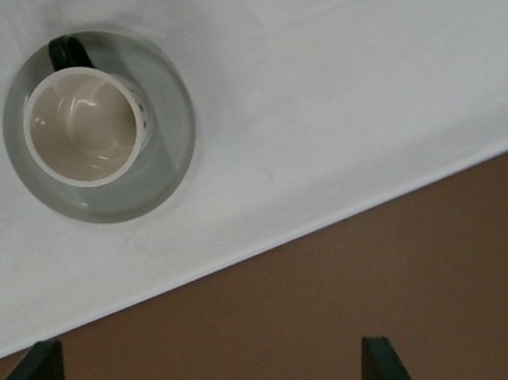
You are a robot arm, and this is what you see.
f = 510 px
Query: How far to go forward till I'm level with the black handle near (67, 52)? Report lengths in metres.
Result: 0.274 m in the pointing direction.
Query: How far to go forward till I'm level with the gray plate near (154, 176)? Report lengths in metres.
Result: 0.338 m in the pointing direction.
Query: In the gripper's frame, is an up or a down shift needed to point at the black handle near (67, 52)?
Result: Go up.
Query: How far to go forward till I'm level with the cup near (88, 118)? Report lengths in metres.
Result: 0.334 m in the pointing direction.
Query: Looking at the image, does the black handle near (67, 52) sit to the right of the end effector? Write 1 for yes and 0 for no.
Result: 0
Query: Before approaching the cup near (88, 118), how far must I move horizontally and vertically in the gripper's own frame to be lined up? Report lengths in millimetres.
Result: It's 138 mm left and 65 mm up in the gripper's frame.
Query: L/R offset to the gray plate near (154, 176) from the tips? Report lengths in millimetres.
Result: For the gray plate near (154, 176): 76 mm left.
